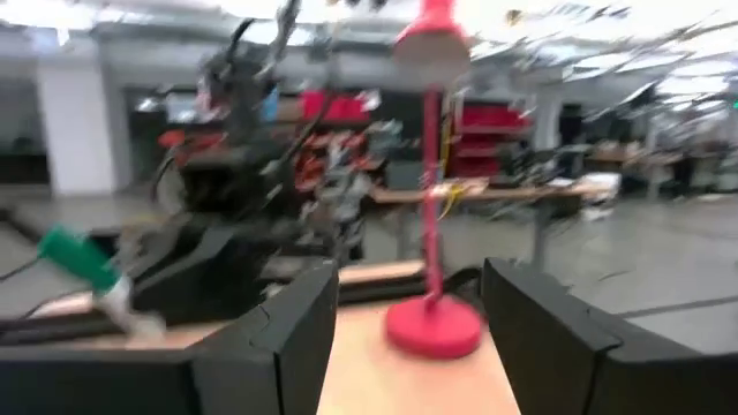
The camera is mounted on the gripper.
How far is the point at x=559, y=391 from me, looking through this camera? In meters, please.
0.069
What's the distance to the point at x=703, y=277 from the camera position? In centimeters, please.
285.6
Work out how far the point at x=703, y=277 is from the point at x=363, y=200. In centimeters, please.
274.4
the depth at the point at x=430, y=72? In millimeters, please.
602
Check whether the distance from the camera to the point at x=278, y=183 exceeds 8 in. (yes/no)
Yes
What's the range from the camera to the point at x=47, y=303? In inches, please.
24.6
